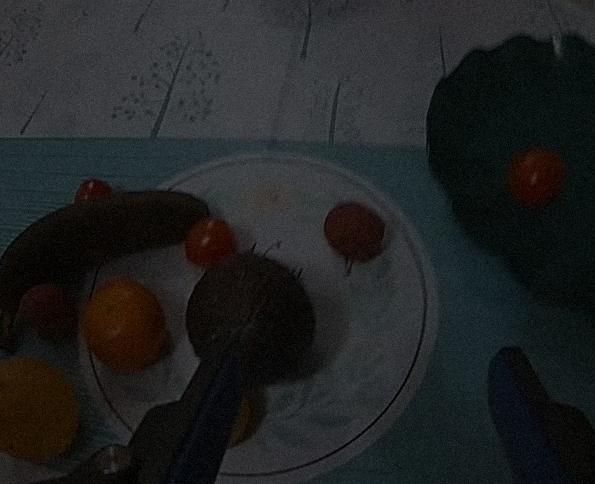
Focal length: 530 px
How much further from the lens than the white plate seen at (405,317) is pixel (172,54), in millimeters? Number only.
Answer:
140
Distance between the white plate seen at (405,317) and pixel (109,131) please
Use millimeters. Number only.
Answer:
250
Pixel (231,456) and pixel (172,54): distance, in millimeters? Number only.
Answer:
315
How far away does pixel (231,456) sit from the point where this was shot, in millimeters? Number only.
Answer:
236
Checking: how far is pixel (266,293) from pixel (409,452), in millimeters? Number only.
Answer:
101
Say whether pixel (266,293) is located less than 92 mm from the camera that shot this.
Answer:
no
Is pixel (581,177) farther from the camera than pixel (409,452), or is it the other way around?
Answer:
pixel (581,177)
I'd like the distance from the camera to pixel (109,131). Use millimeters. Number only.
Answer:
363
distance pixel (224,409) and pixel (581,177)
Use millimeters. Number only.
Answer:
280
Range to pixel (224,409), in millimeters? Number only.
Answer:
108
